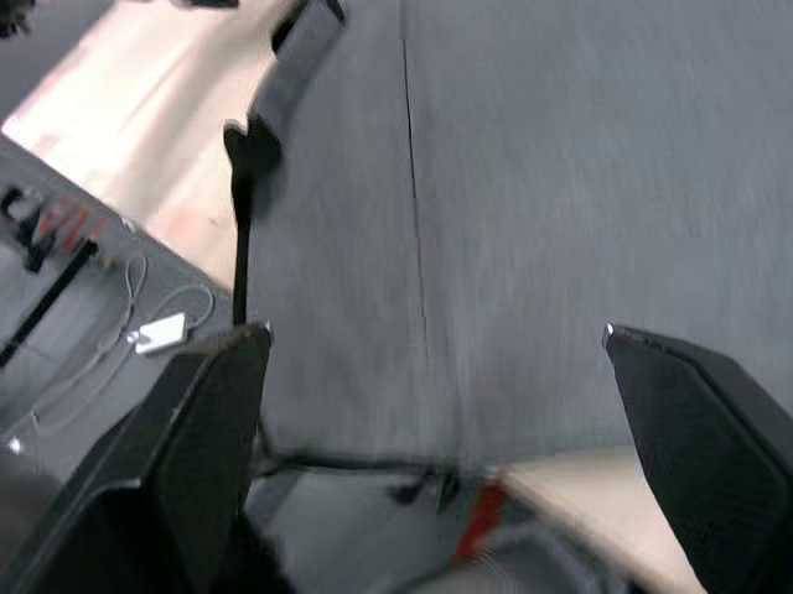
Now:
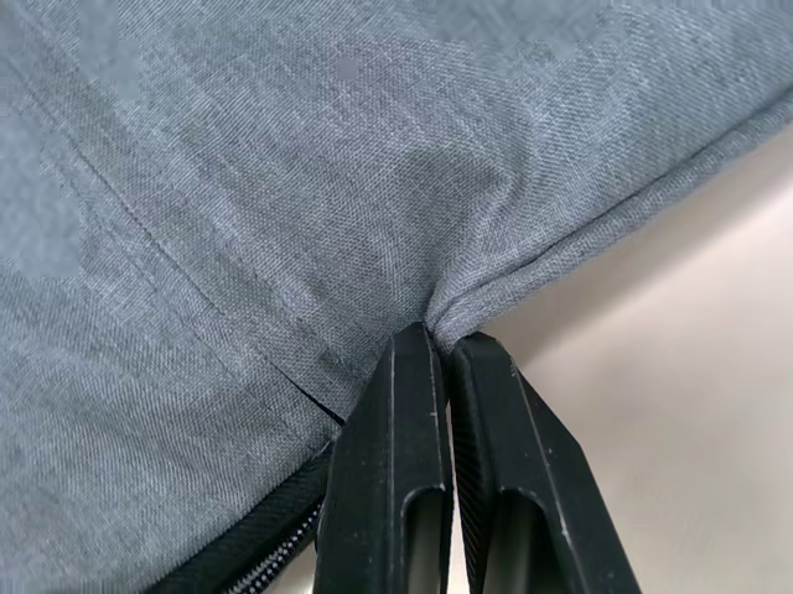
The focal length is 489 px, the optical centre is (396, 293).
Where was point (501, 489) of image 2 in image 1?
on the gripper
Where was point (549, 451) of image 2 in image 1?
on the gripper
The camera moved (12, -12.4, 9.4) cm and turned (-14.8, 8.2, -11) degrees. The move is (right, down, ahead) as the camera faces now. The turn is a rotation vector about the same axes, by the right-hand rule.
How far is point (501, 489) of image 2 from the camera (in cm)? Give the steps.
In image 1: it moves with the camera, so can't triangulate
Depth by eye ≈ 5.9 cm
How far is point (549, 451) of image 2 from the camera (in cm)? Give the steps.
In image 1: it moves with the camera, so can't triangulate
Depth by eye ≈ 6.3 cm
